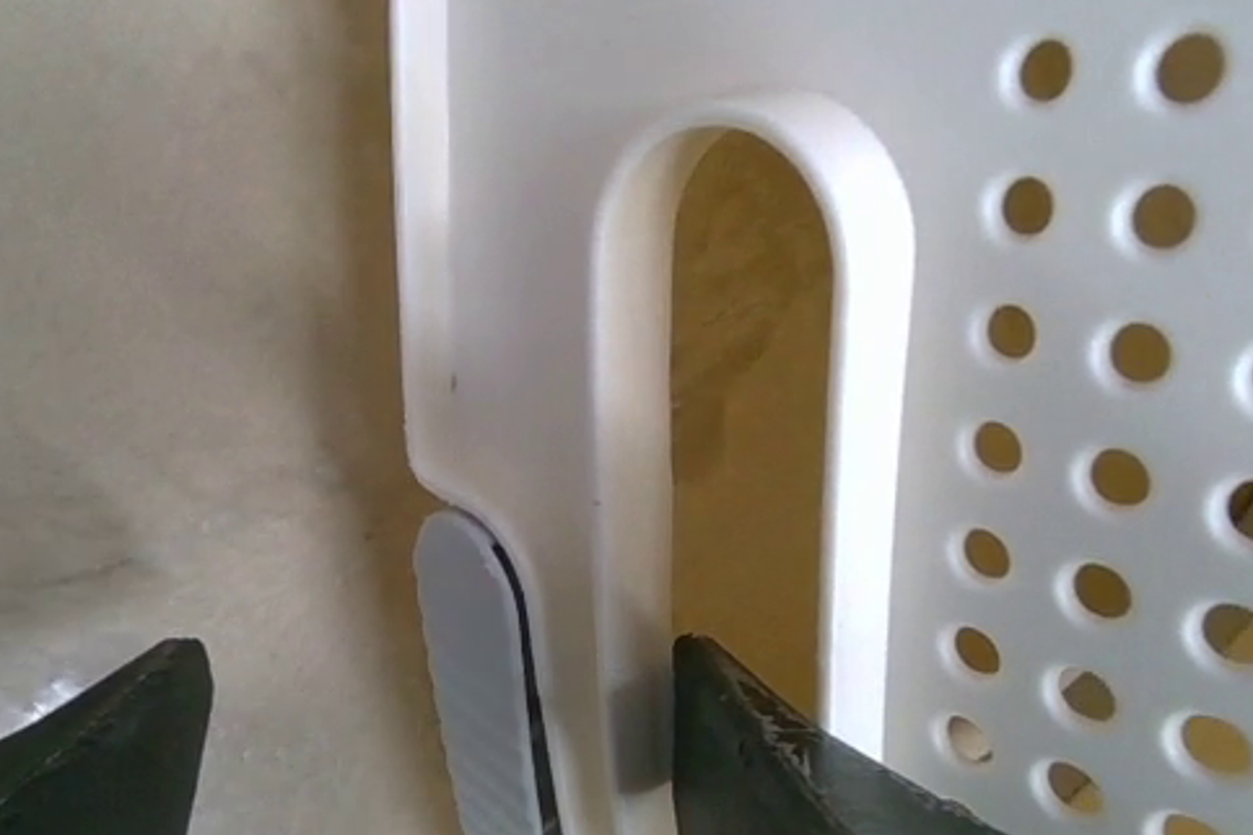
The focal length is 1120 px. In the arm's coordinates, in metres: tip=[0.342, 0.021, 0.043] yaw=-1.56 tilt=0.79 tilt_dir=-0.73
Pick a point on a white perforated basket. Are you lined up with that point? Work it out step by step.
White perforated basket: at (1155, 81)
Where the gripper would land, going straight down: (322, 575)
Gap right in the image ≈ 0.034 m
Gap up in the image ≈ 0.072 m
Image right, in the arm's axes = (cos(yaw), sin(yaw)) = (cos(-1.56), sin(-1.56)) = (0.011, -1.000)
Image up, in the arm's axes = (-sin(yaw), cos(yaw)) = (1.000, 0.011)
Move = gap right × image right + gap up × image up = 0.034 × (0.011, -1.000) + 0.072 × (1.000, 0.011) = (0.072, -0.033) m
Target = tip + move = (0.342, 0.021) + (0.072, -0.033) = (0.414, -0.012) m
Distance to move = √(0.072² + (-0.033)²) = 0.079 m
Lined up (within 0.02 m)? 0.079 ≥ 0.02, so no
